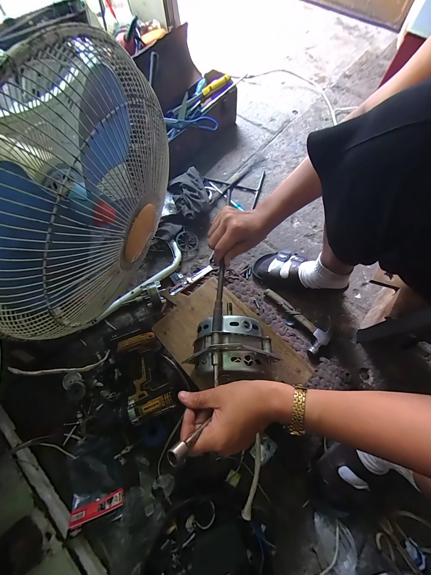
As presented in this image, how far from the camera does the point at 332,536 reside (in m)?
0.462

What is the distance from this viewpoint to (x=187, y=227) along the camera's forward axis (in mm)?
717

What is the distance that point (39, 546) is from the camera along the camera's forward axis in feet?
1.419

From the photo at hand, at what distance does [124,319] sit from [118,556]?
46.8cm

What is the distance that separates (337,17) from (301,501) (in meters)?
1.860

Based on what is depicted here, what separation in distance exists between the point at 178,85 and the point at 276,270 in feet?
2.782

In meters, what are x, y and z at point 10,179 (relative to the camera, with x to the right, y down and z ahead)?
(-0.217, -0.115, 0.245)

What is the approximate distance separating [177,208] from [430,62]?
0.581 meters

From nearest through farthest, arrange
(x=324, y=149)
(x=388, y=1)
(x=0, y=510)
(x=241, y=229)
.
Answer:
(x=324, y=149), (x=241, y=229), (x=0, y=510), (x=388, y=1)

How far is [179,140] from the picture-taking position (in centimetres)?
75.3

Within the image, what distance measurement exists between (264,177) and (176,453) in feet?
2.681

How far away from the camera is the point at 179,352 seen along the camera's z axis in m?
0.456

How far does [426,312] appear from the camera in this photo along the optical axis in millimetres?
266

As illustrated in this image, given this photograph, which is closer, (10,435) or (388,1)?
(10,435)

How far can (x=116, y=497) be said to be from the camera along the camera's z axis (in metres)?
0.484

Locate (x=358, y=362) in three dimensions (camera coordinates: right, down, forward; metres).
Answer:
(0.365, 0.191, 0.589)

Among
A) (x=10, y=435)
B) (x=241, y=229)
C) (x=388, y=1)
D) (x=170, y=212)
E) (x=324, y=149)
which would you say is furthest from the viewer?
(x=388, y=1)

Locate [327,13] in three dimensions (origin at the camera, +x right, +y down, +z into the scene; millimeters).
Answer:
(533, -1296, 1098)

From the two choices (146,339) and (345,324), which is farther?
(345,324)

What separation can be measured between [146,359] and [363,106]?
2.112 feet

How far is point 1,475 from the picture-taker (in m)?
0.460

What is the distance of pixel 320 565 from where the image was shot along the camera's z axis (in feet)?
1.476

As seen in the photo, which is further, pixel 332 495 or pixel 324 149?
pixel 332 495
